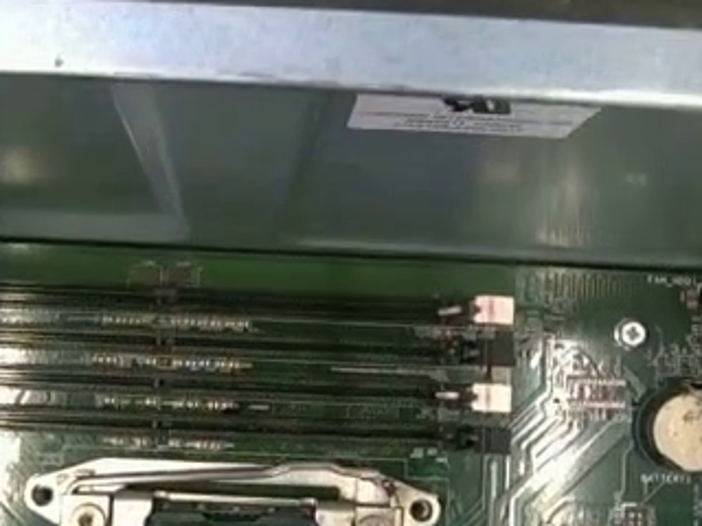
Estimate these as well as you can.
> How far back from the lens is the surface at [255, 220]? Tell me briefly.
It's about 18.4 cm away.
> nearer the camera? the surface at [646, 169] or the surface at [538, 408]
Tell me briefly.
The surface at [646, 169] sits closer.
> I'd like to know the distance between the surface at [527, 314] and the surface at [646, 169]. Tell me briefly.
approx 9.0 cm
